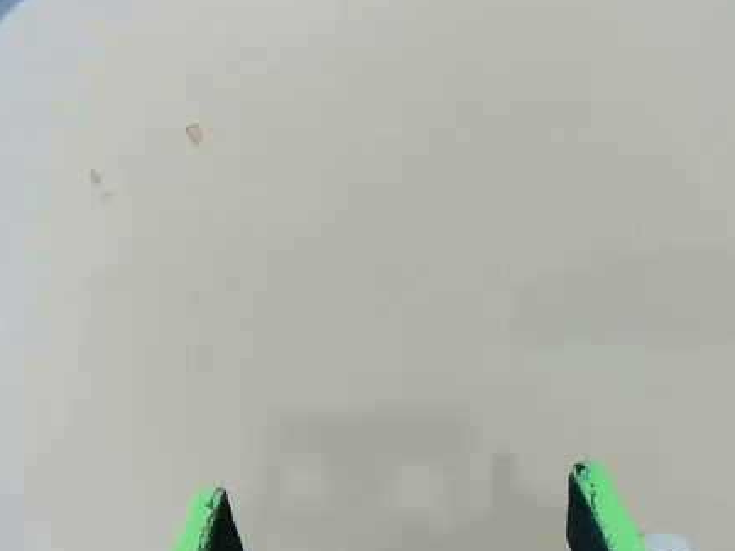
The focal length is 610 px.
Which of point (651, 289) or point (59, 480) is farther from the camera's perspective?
point (59, 480)

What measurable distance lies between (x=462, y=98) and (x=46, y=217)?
0.22 m

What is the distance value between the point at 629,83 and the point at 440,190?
0.326 feet

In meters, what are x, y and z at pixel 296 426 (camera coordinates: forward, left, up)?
(0.249, 0.030, -0.062)

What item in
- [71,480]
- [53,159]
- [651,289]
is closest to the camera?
[651,289]

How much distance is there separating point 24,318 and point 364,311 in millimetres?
183

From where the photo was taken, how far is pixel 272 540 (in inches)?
9.50

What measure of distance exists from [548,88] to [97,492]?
0.28 m

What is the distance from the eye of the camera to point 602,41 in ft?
0.83

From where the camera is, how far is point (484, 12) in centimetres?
26.8

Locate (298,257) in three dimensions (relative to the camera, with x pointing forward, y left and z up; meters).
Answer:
(0.262, 0.030, 0.008)

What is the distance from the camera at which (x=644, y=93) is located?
0.24m

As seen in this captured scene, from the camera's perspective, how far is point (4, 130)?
0.32m

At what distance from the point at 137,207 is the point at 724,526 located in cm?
30.1

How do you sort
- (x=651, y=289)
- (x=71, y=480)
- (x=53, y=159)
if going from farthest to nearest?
(x=53, y=159) > (x=71, y=480) > (x=651, y=289)

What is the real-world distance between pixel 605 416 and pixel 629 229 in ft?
0.26

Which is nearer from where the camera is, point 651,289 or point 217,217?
point 651,289

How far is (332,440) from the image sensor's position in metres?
0.24

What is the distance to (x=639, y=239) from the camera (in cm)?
23.5

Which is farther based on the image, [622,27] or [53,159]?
[53,159]

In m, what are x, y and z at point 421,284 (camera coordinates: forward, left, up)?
(0.249, -0.022, -0.004)

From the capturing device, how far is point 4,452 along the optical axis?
0.28 metres

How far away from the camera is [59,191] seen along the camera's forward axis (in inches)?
11.67
